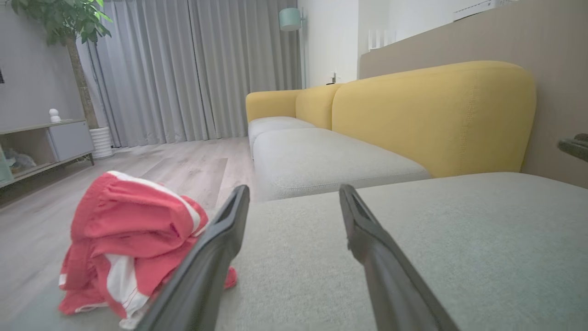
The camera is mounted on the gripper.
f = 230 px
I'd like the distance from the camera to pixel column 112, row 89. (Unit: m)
3.09
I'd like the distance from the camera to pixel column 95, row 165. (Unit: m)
2.40
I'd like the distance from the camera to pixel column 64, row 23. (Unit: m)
2.19
